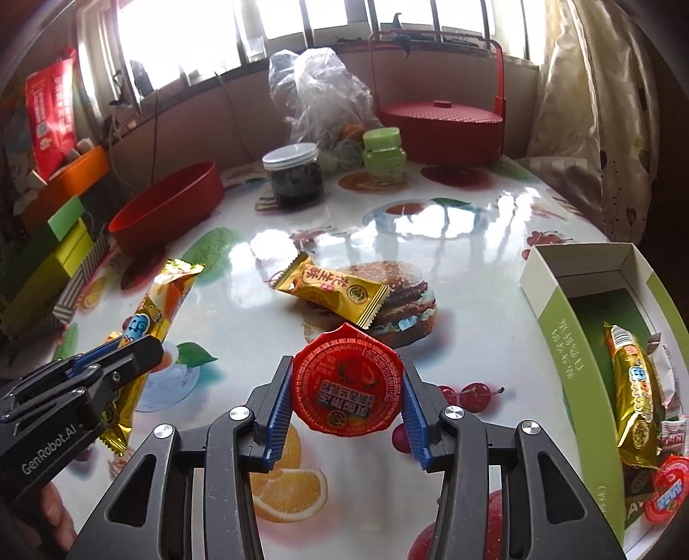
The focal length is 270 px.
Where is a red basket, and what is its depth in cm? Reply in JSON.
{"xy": [441, 133], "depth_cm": 30.4}
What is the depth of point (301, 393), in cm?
10.0
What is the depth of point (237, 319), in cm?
19.5
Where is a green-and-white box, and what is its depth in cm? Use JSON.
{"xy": [565, 306], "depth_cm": 11.4}
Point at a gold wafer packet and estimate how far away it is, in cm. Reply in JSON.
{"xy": [355, 298], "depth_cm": 17.3}
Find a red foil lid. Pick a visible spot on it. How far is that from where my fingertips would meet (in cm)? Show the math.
Where the fingertips would meet: pixel (345, 365), depth ≈ 12.9 cm
Red foil lid: pixel (345, 376), depth ≈ 10.0 cm
Ahead = object depth - fingertip depth = 10.0 - 12.9 = -2.9 cm
Right of the fingertips ≈ 0.0 cm
Down from the fingertips ≈ -0.4 cm
Total distance = √(ahead² + right² + down²) = √((-2.9)² + 0.0² + (-0.4)²) = 2.9 cm
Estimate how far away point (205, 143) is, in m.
0.456
